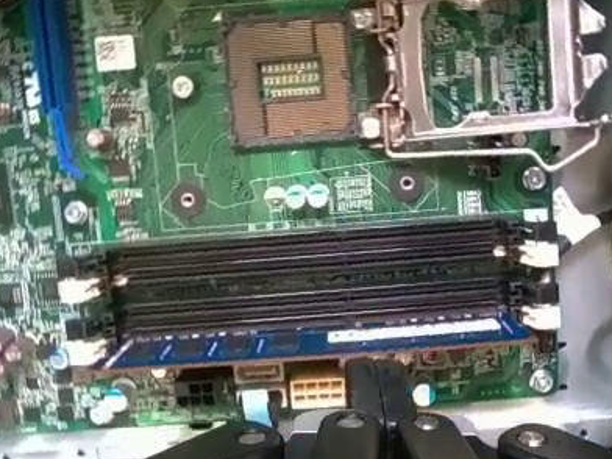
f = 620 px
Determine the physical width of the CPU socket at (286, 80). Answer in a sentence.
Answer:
The true width of the CPU socket at (286, 80) is 40 millimetres.
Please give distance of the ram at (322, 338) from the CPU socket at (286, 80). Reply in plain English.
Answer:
Straight-line distance, the ram at (322, 338) to the CPU socket at (286, 80): 85 millimetres.
